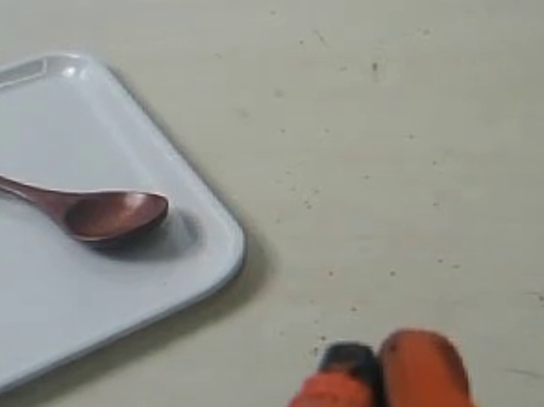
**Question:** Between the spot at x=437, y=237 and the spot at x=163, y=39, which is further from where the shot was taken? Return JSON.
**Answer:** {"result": "spot at x=163, y=39"}

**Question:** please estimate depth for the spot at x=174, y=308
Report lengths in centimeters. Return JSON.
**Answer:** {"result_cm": 38.4}

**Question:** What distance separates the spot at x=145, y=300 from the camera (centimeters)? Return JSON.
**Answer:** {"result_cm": 39.6}

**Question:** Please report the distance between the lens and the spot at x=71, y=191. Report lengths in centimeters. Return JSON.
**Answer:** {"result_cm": 46.7}

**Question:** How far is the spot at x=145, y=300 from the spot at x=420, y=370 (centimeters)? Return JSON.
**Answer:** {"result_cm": 29.8}

